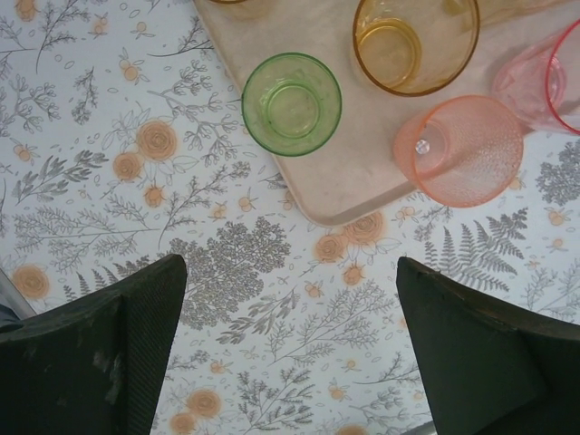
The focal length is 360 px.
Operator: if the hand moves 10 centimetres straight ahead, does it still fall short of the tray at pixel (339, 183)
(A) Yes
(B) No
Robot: A
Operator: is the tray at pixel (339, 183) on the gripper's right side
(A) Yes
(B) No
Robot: A
